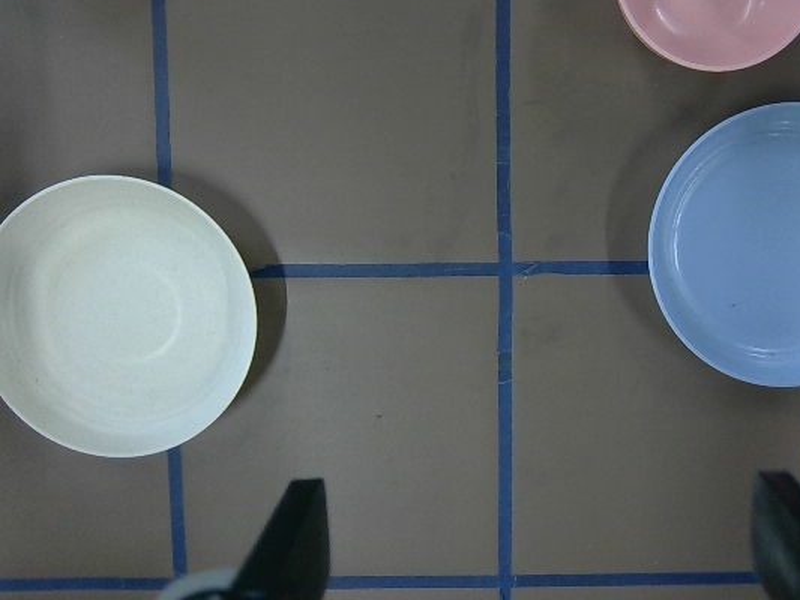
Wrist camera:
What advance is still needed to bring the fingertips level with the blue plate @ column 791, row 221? About 0.355 m.
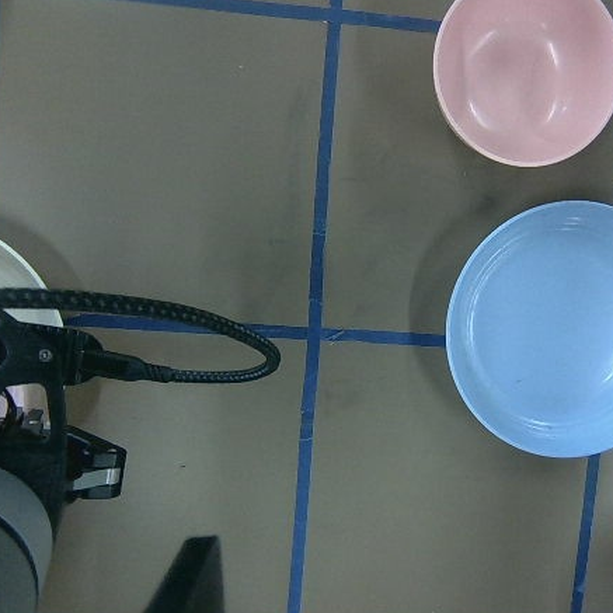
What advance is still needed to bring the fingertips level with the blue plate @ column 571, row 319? About 0.369 m.
